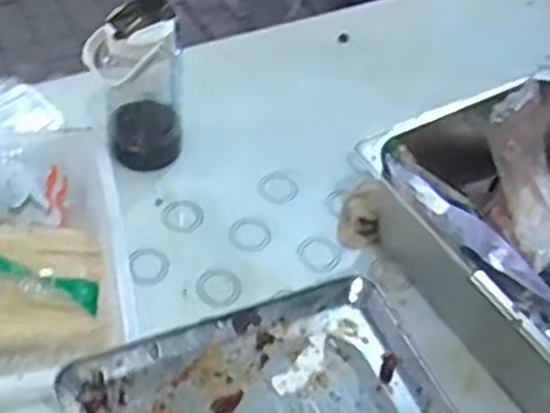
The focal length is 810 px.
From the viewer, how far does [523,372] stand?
927 millimetres

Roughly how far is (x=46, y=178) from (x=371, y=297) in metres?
0.43

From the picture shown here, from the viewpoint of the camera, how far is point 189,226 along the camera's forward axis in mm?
1072

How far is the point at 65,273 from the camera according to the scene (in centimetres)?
94.7

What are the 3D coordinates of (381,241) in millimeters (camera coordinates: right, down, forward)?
(132, 43, 1050)

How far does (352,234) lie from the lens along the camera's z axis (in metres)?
1.05

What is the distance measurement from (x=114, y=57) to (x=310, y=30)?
548 mm

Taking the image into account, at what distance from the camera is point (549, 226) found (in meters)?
1.00

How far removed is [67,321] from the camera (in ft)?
2.86

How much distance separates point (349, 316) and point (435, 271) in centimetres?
23.3

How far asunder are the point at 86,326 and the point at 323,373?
10.35 inches

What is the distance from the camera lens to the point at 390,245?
104.7 cm

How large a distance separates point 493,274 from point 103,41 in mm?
523

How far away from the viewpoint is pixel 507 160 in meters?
0.99

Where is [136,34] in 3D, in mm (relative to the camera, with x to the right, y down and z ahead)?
(-169, -210, 966)

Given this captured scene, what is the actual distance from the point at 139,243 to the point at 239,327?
0.769 feet

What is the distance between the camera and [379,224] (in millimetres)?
1051

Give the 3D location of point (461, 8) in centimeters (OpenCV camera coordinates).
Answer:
(30.6, -33.1, 137.0)
